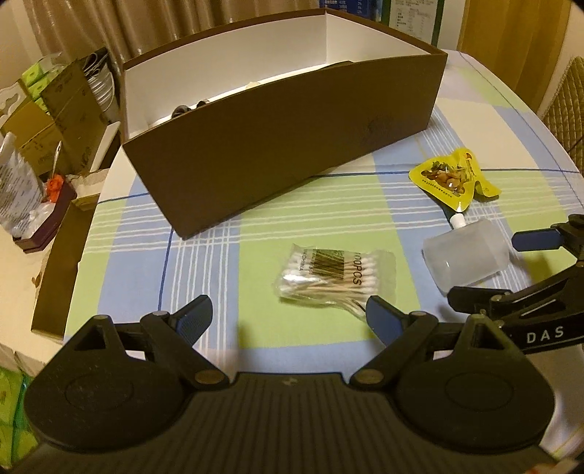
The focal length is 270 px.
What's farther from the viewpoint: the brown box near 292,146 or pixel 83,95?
pixel 83,95
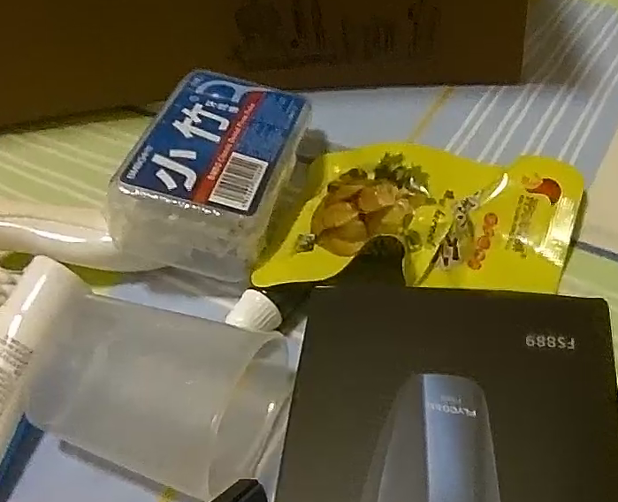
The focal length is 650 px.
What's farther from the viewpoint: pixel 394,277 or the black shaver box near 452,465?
pixel 394,277
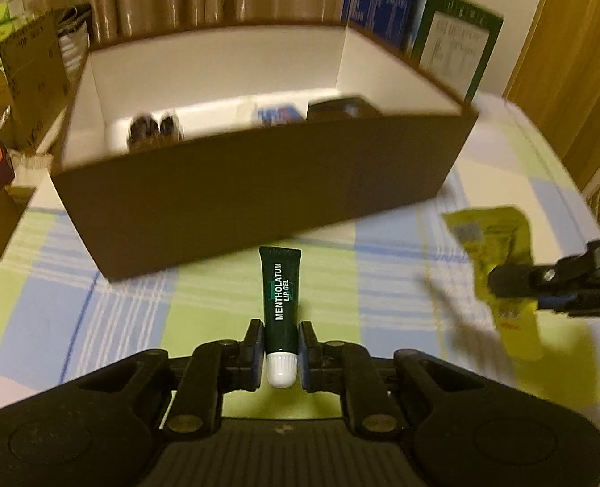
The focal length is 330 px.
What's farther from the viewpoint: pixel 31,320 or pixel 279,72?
pixel 279,72
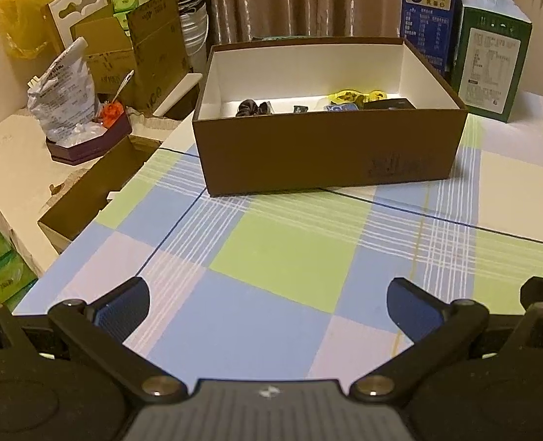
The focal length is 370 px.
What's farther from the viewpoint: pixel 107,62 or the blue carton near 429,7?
pixel 107,62
